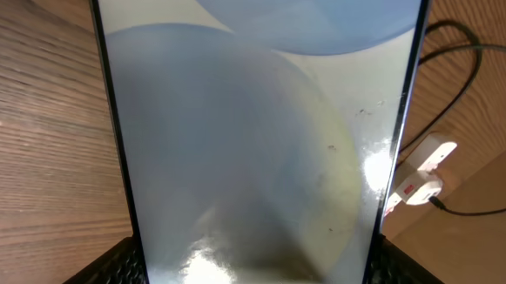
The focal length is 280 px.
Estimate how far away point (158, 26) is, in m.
0.065
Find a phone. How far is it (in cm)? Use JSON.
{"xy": [259, 83], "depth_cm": 6.8}
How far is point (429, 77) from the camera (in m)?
0.315
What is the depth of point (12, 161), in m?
0.180
